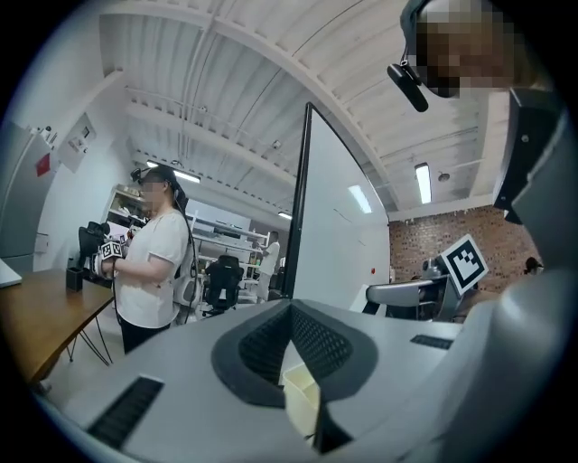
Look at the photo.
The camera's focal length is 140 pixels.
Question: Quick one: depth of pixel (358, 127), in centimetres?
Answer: 151.4 cm

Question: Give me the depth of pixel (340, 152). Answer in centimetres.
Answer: 52.2 cm

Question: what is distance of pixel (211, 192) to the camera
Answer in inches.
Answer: 148.4 in

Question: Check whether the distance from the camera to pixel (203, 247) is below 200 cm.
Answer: no

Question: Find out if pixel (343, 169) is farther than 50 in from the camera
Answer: no

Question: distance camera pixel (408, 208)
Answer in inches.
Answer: 121.5 in

